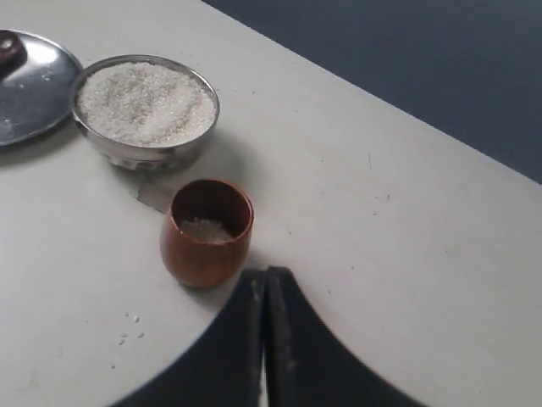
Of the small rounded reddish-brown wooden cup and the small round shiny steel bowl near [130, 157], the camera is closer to the small rounded reddish-brown wooden cup.
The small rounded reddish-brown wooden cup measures 6.7 cm across.
